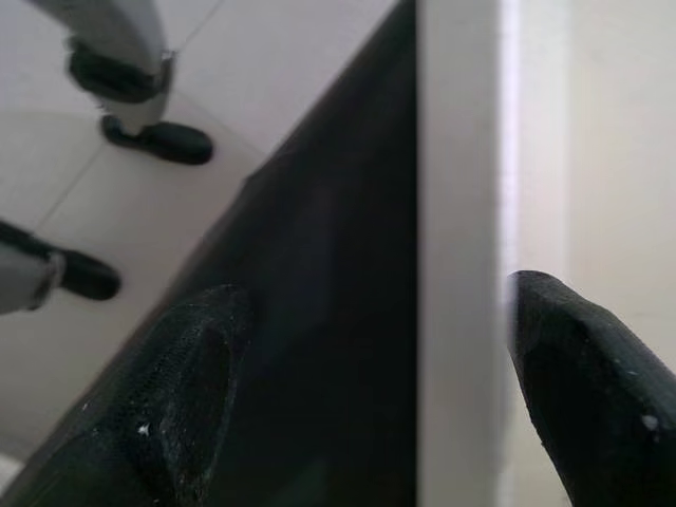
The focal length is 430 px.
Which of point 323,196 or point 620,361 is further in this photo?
point 323,196

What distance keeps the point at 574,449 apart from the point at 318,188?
76 millimetres

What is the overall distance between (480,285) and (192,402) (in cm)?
5.9

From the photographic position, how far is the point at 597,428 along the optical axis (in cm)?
6.5

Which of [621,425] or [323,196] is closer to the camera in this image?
[621,425]

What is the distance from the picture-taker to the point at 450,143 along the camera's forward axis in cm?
9.3

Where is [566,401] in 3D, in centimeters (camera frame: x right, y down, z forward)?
(3.8, 2.6, 7.1)

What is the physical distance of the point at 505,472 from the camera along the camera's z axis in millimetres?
110

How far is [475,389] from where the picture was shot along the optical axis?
88mm

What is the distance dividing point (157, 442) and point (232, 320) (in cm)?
3.3

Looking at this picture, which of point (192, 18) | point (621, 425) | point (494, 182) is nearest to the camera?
point (621, 425)

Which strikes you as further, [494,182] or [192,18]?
[192,18]

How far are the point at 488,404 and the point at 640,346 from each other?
3.2 cm

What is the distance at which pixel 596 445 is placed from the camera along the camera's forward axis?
6.5 cm

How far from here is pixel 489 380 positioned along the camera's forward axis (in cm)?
8.7

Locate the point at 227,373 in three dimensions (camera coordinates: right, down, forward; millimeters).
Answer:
(-23, 26, 88)

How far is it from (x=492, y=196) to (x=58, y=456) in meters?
0.083

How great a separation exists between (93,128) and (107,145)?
34mm

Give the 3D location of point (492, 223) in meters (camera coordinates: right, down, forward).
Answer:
(0.031, -0.005, 0.087)

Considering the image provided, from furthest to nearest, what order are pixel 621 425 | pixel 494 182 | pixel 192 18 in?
pixel 192 18, pixel 494 182, pixel 621 425

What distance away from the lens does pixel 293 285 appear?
0.353ft

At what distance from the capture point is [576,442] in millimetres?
68

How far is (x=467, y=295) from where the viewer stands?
9.1 centimetres
